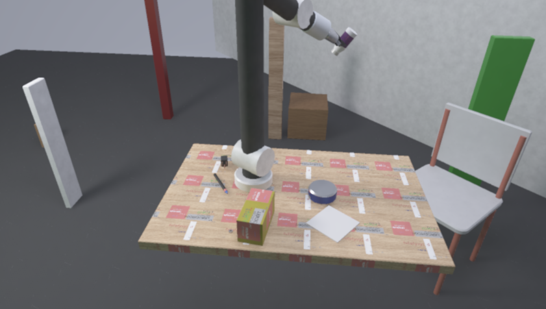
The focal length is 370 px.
I'm wondering how far the spot at pixel [272, 154] is from the can at [322, 191]. In centimetres, please.
18.7
Depth to the can at [322, 191], please. In centimetres, please.
106.5
Depth estimate for the bottle at [346, 39], please. In centimetres, please.
131.6
What is the distance between the camera and the tile at [332, 223]? In centimetres, please.
99.5
